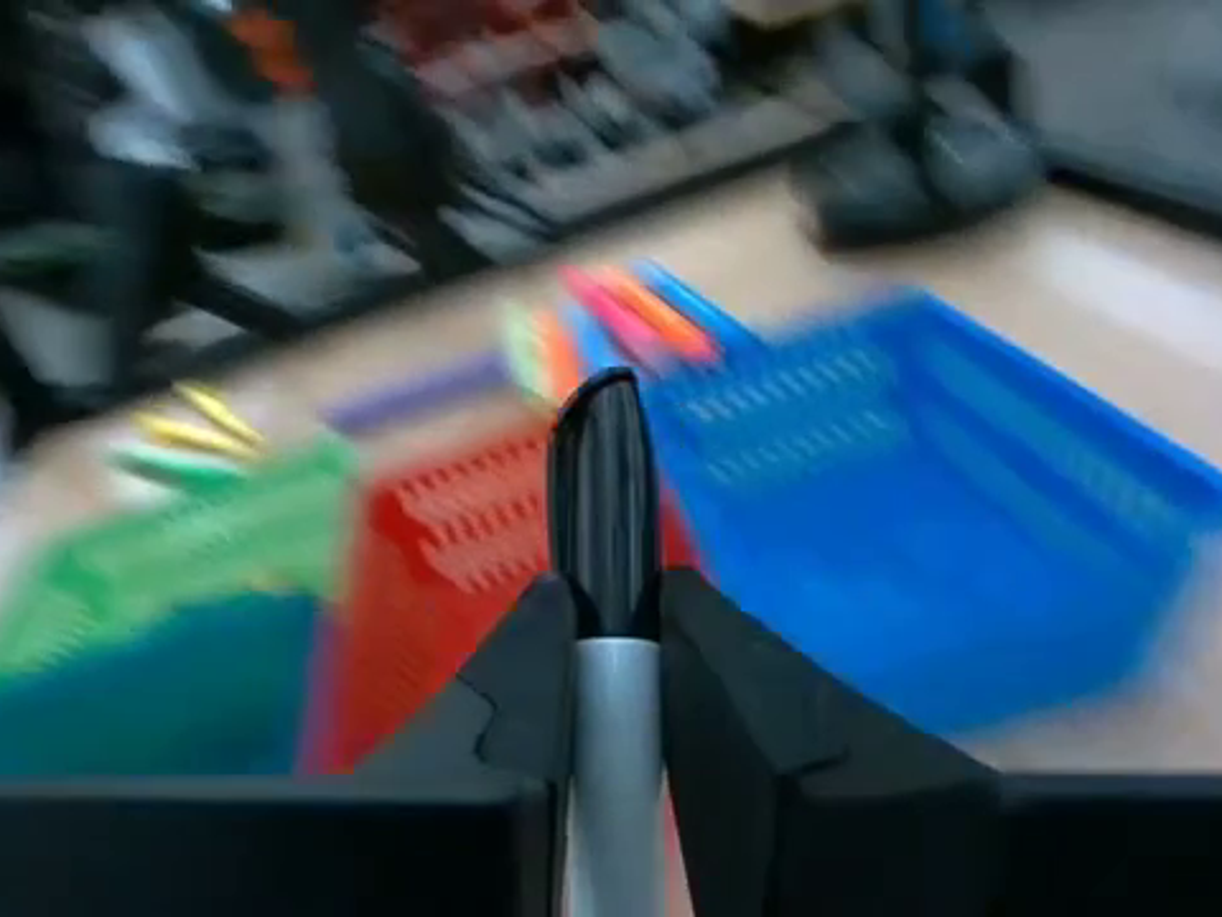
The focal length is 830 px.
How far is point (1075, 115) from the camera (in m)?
2.487
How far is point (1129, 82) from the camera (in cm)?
258.8
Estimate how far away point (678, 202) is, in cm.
62.5
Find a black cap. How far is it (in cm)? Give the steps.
Location: (599, 464)
Endpoints: (598, 376), (608, 635)
Size in pixels = sqrt((608 - 598)^2 + (635 - 376)^2) = 259 px
Actual size: about 3.3 cm
Distance from the camera = focal length * actual size / size in pixels = 830 * 3.3 / 259 = 10.6 cm
